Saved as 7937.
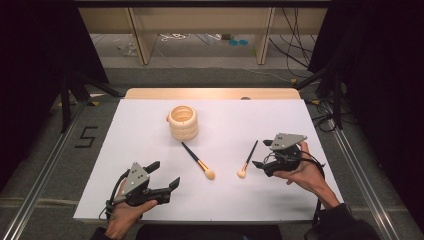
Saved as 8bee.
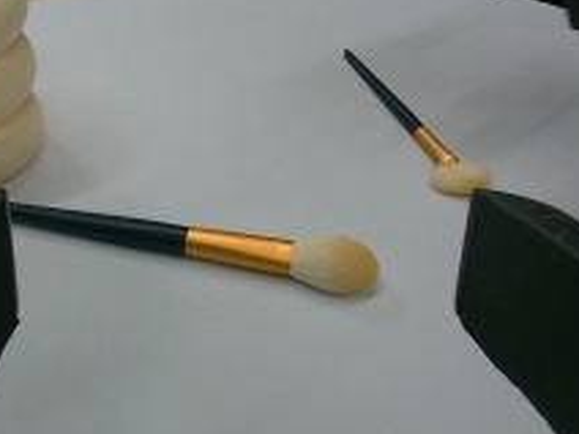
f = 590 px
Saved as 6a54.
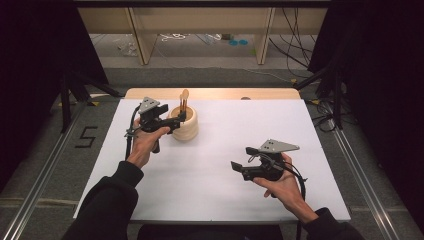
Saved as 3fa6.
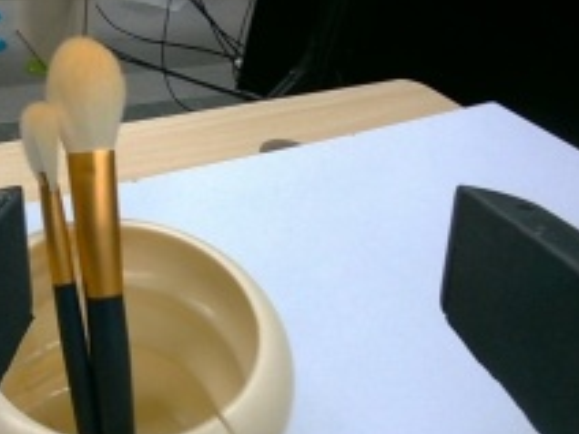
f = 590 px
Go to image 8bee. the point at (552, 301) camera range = 9 cm
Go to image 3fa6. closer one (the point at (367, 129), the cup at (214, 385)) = the cup at (214, 385)
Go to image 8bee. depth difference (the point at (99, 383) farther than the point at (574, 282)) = 12 cm
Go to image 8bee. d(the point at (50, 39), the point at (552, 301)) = 41 cm
